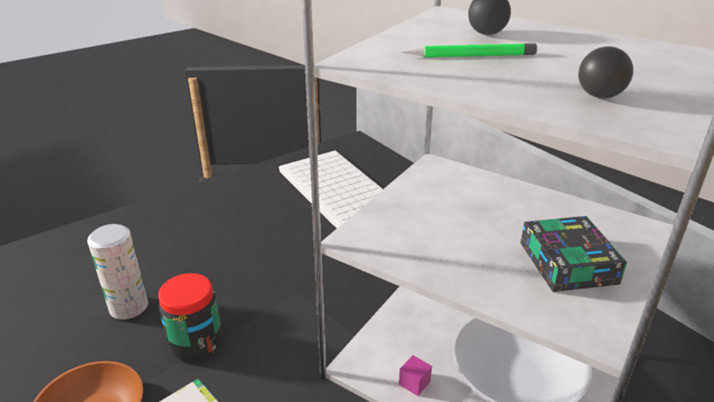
How far into the scene is the surface at (499,349), counting from the camera (millimetres)? A rough figure will do. Reply in plain English.
That's 764mm.
Tell me the distance from the viewpoint to the can at (118,271). (in millimetres) A rough figure will do. Reply in plain English.
That's 782mm.
The jar at (190,317) — depth (millimetres)? A rough figure will do. Reply in plain English.
That's 722mm.
